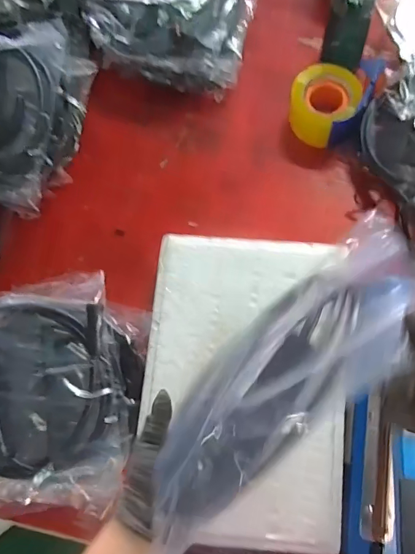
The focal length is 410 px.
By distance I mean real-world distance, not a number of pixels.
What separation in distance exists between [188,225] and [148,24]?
32.7 cm

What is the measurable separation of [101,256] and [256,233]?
0.259m

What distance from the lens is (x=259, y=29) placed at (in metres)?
0.822

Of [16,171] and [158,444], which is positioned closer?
[158,444]

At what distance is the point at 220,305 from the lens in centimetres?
60.7

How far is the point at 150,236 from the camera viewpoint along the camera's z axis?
0.725 metres

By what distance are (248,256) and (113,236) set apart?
0.790ft

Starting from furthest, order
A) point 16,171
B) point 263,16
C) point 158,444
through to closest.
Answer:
point 263,16 → point 16,171 → point 158,444

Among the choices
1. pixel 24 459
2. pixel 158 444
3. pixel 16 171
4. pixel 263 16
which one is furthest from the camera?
pixel 263 16

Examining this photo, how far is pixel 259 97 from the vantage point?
2.576ft

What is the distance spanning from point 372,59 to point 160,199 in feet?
1.514

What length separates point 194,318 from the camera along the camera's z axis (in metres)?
0.606

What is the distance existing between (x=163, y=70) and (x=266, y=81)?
18.3 centimetres

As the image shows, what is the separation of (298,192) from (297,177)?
0.028 m

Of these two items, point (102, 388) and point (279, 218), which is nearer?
point (102, 388)

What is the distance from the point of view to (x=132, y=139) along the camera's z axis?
78.3 centimetres

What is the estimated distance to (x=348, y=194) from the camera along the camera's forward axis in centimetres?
70.2

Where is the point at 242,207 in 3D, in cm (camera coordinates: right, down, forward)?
(6.4, -11.6, 73.4)

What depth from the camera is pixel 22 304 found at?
2.011 feet

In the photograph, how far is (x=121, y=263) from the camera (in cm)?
70.7

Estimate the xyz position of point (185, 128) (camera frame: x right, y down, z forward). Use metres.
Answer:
(-0.035, -0.260, 0.788)

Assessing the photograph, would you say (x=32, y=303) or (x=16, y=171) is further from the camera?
(x=16, y=171)

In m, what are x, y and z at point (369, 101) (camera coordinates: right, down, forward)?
(0.272, -0.288, 0.703)
